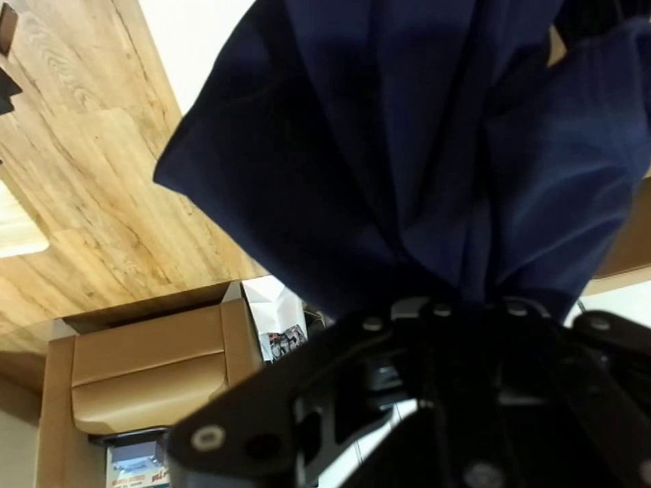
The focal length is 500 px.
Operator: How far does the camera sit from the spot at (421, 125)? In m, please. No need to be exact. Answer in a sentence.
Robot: It's 0.13 m away.
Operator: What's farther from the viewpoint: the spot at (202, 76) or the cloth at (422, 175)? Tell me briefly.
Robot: the spot at (202, 76)
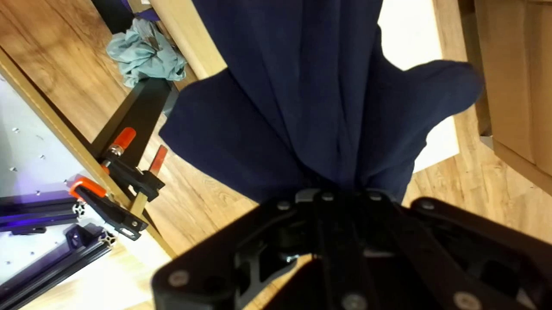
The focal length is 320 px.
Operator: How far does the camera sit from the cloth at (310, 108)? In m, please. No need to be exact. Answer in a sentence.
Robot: It's 0.14 m away.
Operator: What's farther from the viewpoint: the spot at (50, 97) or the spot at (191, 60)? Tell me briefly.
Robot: the spot at (50, 97)
